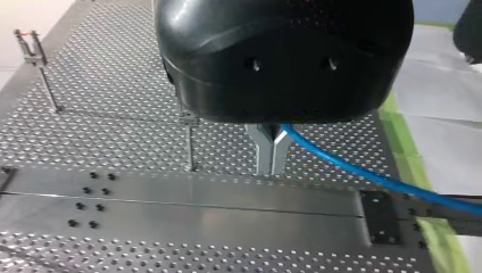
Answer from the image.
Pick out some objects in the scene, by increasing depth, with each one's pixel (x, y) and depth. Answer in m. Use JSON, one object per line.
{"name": "green tape", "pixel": [447, 255], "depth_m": 0.519}
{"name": "black metal bracket", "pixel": [382, 222], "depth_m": 0.548}
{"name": "metal post stand", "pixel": [38, 58], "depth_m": 0.585}

